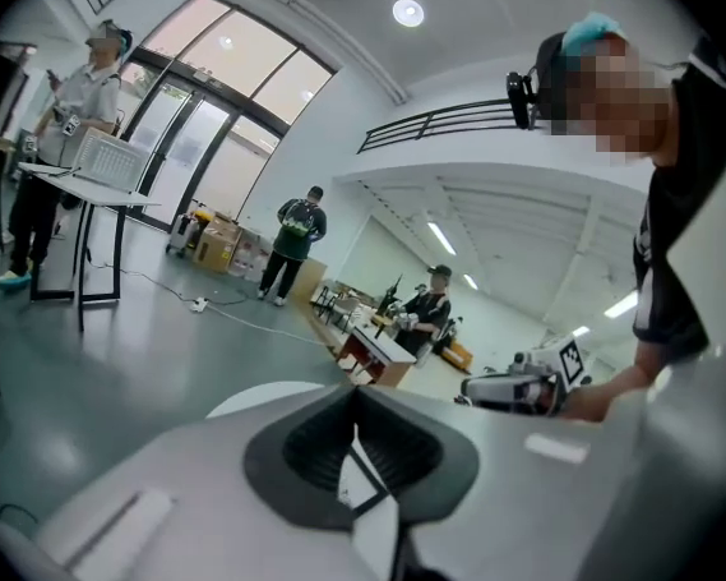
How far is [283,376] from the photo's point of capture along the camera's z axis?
1.34 m

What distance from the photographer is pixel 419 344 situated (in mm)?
2082

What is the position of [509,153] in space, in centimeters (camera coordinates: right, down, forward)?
(129.8, -118.2, 124.1)

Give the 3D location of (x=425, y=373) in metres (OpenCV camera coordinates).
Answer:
(1.394, 1.836, 3.994)

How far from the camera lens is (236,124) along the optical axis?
2.33 metres

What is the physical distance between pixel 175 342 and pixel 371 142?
4.24 metres

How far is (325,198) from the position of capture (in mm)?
3622

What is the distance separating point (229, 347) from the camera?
4.047 ft

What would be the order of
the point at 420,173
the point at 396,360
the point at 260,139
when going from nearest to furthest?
1. the point at 396,360
2. the point at 420,173
3. the point at 260,139

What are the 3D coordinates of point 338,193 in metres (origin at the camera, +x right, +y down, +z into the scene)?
(-0.489, -2.023, 3.718)

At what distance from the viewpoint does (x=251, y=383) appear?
1080 mm

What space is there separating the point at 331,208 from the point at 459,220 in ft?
8.22

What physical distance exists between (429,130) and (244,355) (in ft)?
11.73

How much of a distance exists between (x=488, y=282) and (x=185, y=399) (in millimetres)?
6664

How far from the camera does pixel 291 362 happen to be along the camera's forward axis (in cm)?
155.5

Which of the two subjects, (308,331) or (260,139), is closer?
(308,331)

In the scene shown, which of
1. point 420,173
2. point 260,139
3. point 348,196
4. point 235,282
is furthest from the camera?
point 348,196

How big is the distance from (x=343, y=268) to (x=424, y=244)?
2631 millimetres

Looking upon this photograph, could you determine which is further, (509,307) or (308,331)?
(509,307)

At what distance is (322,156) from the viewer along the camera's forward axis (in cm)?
322.2

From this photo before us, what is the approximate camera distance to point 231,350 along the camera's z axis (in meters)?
1.23

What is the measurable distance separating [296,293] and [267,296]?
53.01 inches

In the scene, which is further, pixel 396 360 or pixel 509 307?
pixel 509 307
